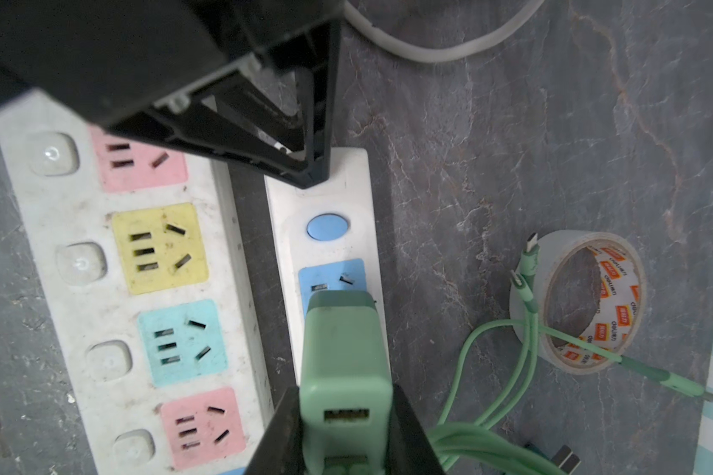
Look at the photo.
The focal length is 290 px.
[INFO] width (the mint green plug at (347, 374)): 3 cm
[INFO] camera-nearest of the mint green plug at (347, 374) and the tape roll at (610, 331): the mint green plug
